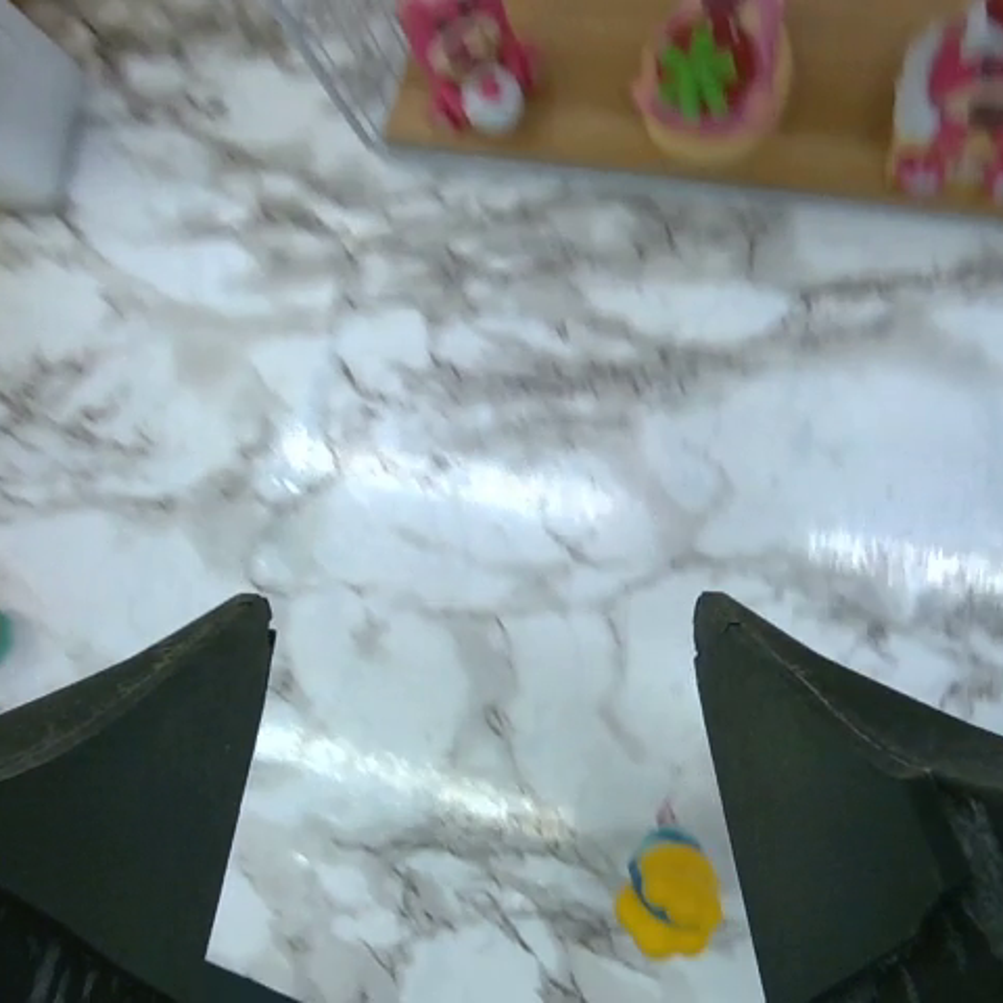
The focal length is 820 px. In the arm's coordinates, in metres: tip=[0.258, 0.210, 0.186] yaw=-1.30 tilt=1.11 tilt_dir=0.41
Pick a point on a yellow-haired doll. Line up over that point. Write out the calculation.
Yellow-haired doll: pixel (667, 907)
Going straight down, the gripper lands at: (611, 651)
Offset right in the image ≈ 0.022 m
Offset up in the image ≈ -0.076 m
Image right, in the arm's axes = (cos(yaw), sin(yaw)) = (cos(-1.30), sin(-1.30)) = (0.267, -0.964)
Image up, in the arm's axes = (-sin(yaw), cos(yaw)) = (0.964, 0.267)
Move = offset right * image right + offset up * image up = 0.022 * (0.267, -0.964) + (-0.076) * (0.964, 0.267) = (-0.067, -0.041) m
New position = tip + move = (0.258, 0.210) + (-0.067, -0.041) = (0.191, 0.169) m
Length of the move = sqrt((-0.067)^2 + (-0.041)^2) = 0.079 m
Lined up already (within 0.02 m)? 0.079 >= 0.02, so no
